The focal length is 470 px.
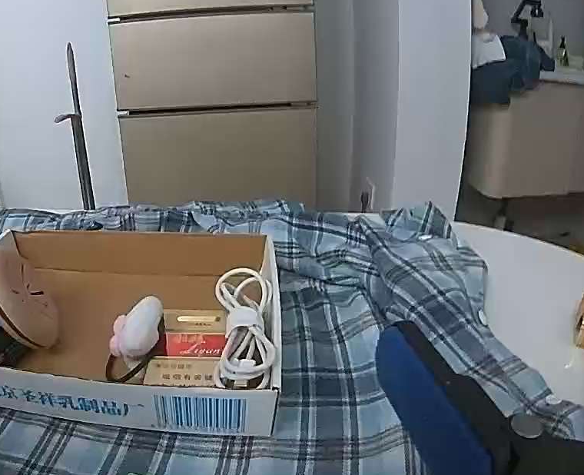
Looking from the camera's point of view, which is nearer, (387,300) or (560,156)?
(387,300)

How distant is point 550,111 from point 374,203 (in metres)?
0.690

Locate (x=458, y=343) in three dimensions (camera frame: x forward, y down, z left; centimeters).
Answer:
(28.1, 6.7, -10.7)

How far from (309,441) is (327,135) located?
1.631 meters

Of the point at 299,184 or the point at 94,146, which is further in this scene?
the point at 94,146

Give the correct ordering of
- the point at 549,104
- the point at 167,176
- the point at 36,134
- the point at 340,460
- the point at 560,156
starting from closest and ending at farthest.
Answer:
the point at 340,460, the point at 167,176, the point at 549,104, the point at 560,156, the point at 36,134

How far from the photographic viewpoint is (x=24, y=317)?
27.2cm

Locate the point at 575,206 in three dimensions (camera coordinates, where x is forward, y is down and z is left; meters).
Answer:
(2.048, -0.105, -1.433)

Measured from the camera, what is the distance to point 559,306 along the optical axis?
1.235 feet

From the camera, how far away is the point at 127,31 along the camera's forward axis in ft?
3.422

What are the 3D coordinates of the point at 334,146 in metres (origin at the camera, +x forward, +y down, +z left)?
(1.821, -0.348, -0.172)

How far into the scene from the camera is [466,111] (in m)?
1.341

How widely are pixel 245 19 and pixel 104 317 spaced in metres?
0.945

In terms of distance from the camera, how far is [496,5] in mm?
1601

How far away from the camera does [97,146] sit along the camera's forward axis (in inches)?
64.57

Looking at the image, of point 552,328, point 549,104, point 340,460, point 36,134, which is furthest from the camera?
point 36,134

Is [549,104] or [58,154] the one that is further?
[58,154]

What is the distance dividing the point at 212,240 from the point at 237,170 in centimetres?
86.9

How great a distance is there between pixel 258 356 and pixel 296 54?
1.003 metres

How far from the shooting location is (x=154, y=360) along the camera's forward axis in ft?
0.894

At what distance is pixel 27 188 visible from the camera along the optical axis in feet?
5.507

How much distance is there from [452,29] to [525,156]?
481 mm

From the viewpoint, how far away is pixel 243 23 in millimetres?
1077
